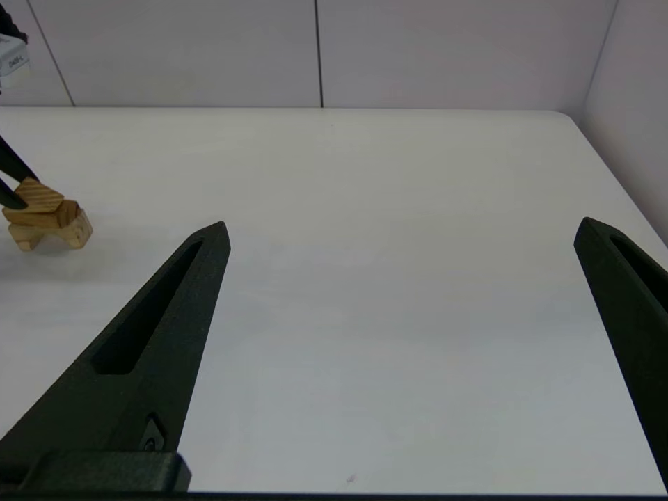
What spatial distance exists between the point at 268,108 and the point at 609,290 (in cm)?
65.4

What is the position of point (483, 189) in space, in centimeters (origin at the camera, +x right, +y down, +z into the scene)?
(17.0, -6.9, 50.1)

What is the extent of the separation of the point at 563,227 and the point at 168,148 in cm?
49.2

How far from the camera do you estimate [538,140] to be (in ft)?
1.922

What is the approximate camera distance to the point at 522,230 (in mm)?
443

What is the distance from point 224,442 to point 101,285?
0.662 ft

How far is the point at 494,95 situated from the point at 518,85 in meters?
0.035

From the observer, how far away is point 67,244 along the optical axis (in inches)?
17.97

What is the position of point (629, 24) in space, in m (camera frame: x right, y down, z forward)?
(0.371, -0.285, 0.541)

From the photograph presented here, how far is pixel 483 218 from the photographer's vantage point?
0.460 meters

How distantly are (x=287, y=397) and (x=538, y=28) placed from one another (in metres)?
0.579

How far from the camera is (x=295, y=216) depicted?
0.476m

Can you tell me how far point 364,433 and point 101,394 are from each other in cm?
24.5

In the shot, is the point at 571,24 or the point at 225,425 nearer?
the point at 225,425

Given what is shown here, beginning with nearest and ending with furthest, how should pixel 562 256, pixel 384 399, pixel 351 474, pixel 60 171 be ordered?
pixel 351 474, pixel 384 399, pixel 562 256, pixel 60 171

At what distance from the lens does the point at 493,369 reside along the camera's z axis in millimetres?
322

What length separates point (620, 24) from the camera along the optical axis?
0.562m

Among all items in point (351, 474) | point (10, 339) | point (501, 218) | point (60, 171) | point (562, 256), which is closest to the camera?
point (351, 474)

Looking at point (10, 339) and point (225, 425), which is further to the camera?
point (10, 339)

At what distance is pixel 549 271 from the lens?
396mm

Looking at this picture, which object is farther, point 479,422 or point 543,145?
point 543,145

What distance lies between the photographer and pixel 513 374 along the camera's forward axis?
31.7cm

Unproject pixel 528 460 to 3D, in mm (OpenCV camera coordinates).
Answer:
(121, 131, 270)
